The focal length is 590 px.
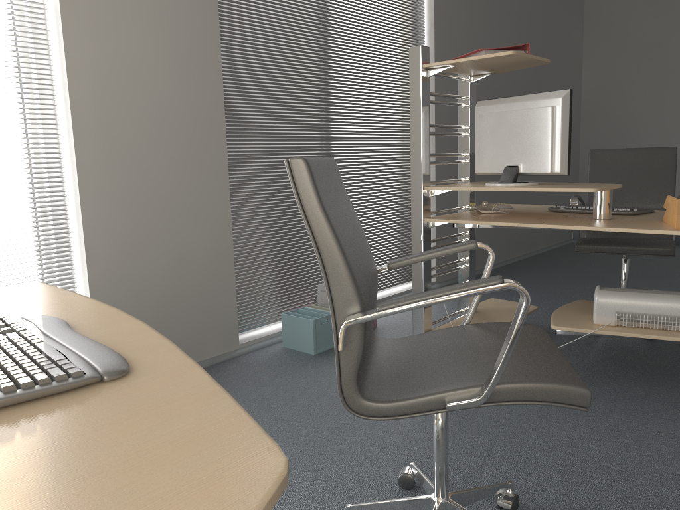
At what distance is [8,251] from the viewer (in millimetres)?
2488

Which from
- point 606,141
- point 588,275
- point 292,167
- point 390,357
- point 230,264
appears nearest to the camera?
point 292,167

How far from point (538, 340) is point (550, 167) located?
129 centimetres

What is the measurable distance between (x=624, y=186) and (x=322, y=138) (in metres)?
1.86

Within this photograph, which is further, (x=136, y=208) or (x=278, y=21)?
(x=278, y=21)

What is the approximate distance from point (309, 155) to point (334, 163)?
6.55 feet

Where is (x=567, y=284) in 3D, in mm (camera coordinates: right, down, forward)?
(1801, 234, 4663)

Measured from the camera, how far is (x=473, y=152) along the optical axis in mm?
3277

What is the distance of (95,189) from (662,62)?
5.97 meters

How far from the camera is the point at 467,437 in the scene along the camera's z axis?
219cm

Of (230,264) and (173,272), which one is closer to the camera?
(173,272)

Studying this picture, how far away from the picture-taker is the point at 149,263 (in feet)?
9.14

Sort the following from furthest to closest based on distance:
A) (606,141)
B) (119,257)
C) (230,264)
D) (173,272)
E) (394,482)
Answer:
1. (606,141)
2. (230,264)
3. (173,272)
4. (119,257)
5. (394,482)

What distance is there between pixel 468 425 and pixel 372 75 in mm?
2570

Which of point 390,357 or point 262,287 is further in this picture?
point 262,287

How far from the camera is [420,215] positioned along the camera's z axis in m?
2.96

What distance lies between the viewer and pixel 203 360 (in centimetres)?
306

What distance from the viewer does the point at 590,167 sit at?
145 inches

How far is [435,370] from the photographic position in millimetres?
1444

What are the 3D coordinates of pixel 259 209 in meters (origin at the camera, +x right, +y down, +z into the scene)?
(-0.46, -0.26, 3.35)

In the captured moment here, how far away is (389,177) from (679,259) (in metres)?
3.19

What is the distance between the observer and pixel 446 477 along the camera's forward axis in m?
1.58

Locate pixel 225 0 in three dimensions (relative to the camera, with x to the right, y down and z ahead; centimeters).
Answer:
(-60, -132, 307)
